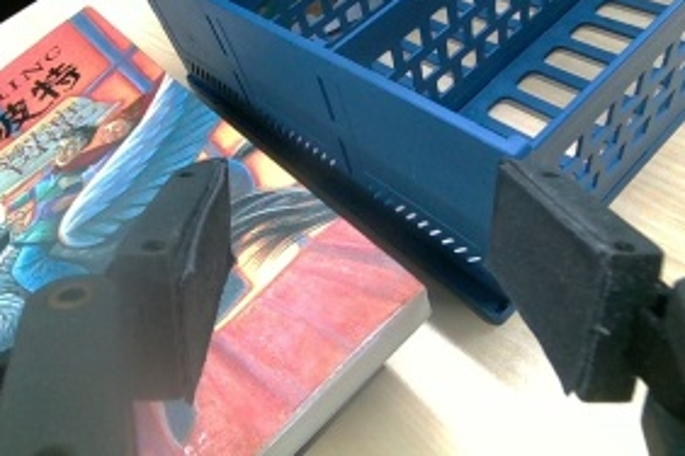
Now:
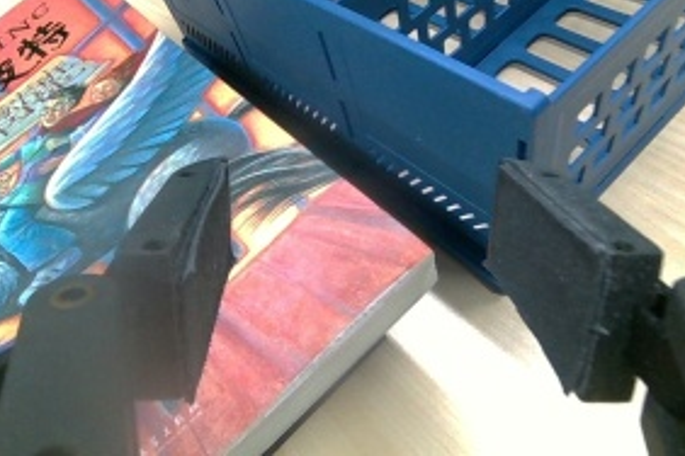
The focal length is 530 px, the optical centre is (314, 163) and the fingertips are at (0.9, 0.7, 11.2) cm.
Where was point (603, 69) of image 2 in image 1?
[588, 108]
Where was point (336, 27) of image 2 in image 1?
[333, 73]
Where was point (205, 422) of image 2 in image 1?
[213, 451]
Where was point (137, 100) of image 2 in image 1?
[146, 140]
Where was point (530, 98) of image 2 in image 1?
[514, 144]
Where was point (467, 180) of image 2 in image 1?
[460, 217]
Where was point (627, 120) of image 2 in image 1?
[611, 156]
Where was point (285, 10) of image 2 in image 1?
[285, 55]
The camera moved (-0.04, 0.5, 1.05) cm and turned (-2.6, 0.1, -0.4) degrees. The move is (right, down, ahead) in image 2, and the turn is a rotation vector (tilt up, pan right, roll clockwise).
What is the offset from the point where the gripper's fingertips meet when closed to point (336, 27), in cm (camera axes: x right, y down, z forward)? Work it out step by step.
Same point in image 1: (333, 73)
Lens distortion: small
With the camera's turn undone = (333, 73) rotated by (2.6, -0.1, 0.4) degrees = (333, 48)
Parallax in y = 48 - 27 = 21 px
Pixels from centre = 48 - 163 = -115 px
Depth = (focal length * move down - pixels from centre * move ahead) / parallax = (530 * 0.5 - (-115) * 1.05) / 21 = (265 - (-120.75)) / 21 = 385.75 / 21 = 18.4 cm
Right of the camera = (x - centre x) * depth / focal length = (336 - 314) * 18.4 / 530 = 0.8 cm
Down from the camera = (y - centre y) * depth / focal length = (27 - 163) * 18.4 / 530 = -4.7 cm
Offset = (right, down, depth) - fingertips = (0.8, -4.7, 18.4) - (0.9, 0.7, 11.2) = (-0.1, -5.4, 7.2) cm
Between the fingers? no
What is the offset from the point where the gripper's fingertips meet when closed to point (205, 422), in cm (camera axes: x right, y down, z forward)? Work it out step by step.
Same point in image 1: (213, 451)
Lens distortion: small
With the camera's turn undone = (213, 451) rotated by (2.6, -0.1, 0.4) degrees = (213, 420)
Parallax in x = 213 - 205 = 8 px, too small to triangulate
Estimated depth ~ 12.5 cm
Right of the camera = (x - centre x) * depth / focal length = (205 - 314) * 12.5 / 530 = -2.6 cm
Down from the camera = (y - centre y) * depth / focal length = (422 - 163) * 12.5 / 530 = 6.1 cm
Offset = (right, down, depth) - fingertips = (-2.6, 6.1, 12.5) - (0.9, 0.7, 11.2) = (-3.5, 5.4, 1.3) cm
Between the fingers? no
